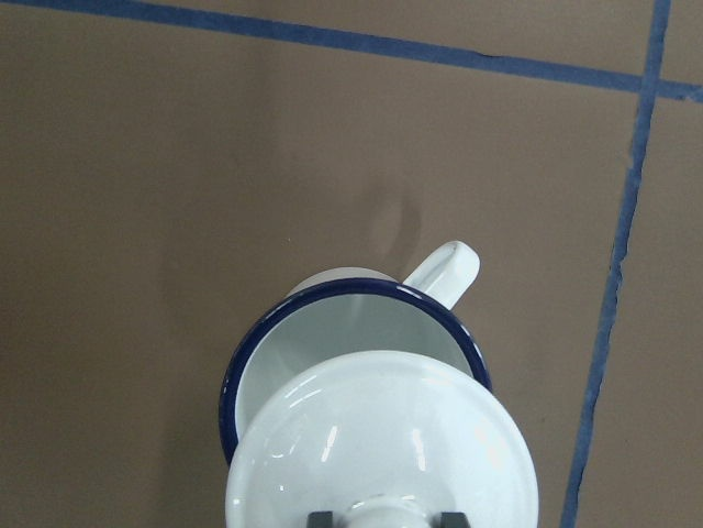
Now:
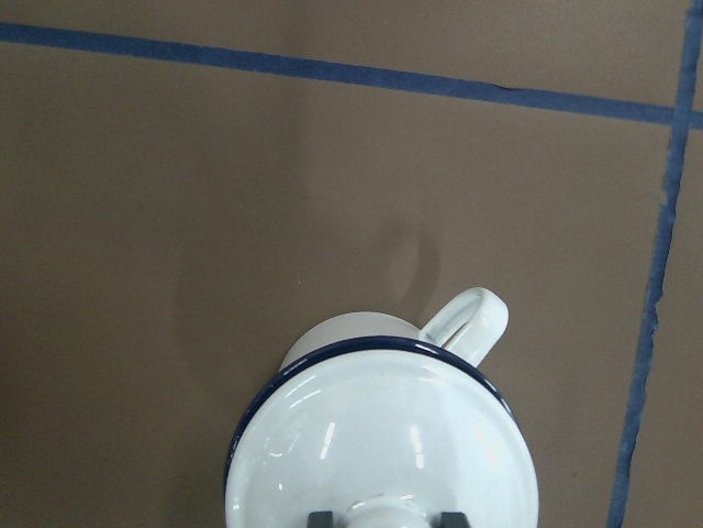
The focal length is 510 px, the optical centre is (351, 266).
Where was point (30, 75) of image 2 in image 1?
[29, 36]
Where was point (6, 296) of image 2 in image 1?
[8, 249]
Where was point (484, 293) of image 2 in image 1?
[458, 245]
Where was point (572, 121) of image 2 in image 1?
[547, 88]
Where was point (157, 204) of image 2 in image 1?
[153, 162]
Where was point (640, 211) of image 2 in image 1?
[609, 175]
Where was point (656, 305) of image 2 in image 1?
[621, 263]
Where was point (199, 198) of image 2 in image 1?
[193, 157]
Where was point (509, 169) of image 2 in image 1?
[486, 133]
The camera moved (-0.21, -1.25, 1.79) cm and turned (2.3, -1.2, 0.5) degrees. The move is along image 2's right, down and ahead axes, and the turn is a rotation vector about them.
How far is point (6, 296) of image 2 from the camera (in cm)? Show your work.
Same point in image 1: (8, 249)
Lens distortion: small
Corrected for the turn = (8, 249) rotated by (-2.3, 1.2, -0.5) degrees = (23, 272)
Shift in y = 272 - 296 = -24 px
Pixels from centre = 272 - 266 = 6 px
Depth = (focal length × move down - pixels from centre × move ahead) / shift = (510 × (-1.25) - 6 × 1.79) / (-24) = (-637.5 - 10.74) / (-24) = -648.24 / (-24) = 27.0 cm
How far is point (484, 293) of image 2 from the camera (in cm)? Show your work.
Same point in image 1: (458, 245)
Lens distortion: small
Corrected for the turn = (458, 245) rotated by (-2.3, 1.2, -0.5) degrees = (469, 264)
Shift in y = 264 - 293 = -29 px
Pixels from centre = 264 - 266 = -2 px
Depth = (focal length × move down - pixels from centre × move ahead) / shift = (510 × (-1.25) - (-2) × 1.79) / (-29) = (-637.5 - (-3.58)) / (-29) = -633.92 / (-29) = 21.9 cm
